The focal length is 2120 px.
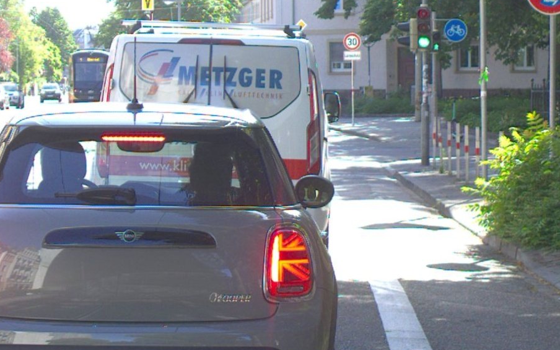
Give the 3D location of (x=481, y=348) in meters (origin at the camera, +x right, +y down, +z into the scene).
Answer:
(1.22, 1.05, 13.00)

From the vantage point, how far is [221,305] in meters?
8.32

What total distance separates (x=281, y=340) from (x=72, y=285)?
87 cm

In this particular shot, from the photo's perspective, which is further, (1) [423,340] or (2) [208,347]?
(1) [423,340]

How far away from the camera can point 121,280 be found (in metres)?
8.36

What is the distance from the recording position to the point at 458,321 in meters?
14.5

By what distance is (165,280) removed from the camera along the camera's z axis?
838 cm

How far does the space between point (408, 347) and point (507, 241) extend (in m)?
9.58

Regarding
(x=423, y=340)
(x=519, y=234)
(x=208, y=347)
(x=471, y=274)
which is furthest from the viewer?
(x=519, y=234)

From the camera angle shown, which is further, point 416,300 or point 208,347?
point 416,300

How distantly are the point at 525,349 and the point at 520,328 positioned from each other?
1156 millimetres

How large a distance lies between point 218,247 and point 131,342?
1.92ft

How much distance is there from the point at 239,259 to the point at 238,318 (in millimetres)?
231

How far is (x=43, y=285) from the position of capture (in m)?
8.32

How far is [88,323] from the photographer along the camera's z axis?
8.31 meters

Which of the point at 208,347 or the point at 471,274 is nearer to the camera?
the point at 208,347

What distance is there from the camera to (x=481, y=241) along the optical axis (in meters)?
23.1

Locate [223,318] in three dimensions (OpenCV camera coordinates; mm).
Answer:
(-220, 555, 8307)

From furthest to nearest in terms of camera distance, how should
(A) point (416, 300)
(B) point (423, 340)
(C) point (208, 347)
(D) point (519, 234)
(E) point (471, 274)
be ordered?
(D) point (519, 234) > (E) point (471, 274) > (A) point (416, 300) > (B) point (423, 340) > (C) point (208, 347)

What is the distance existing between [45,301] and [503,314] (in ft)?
23.6

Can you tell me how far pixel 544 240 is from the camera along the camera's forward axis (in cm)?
2024

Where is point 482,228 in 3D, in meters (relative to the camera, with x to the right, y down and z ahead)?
(2.38, 0.63, 25.11)

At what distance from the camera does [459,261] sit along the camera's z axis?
64.7ft
